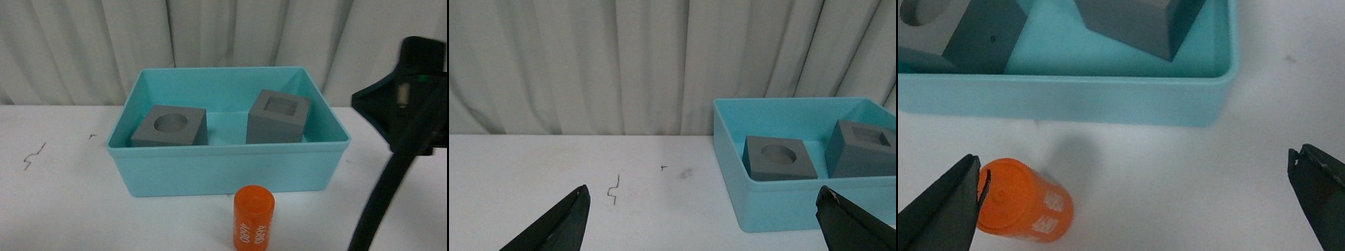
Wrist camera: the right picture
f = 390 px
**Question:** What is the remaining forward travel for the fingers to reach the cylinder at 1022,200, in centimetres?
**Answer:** 8.2cm along the approach axis.

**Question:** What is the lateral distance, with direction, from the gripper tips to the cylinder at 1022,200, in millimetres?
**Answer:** Roughly 48mm left.

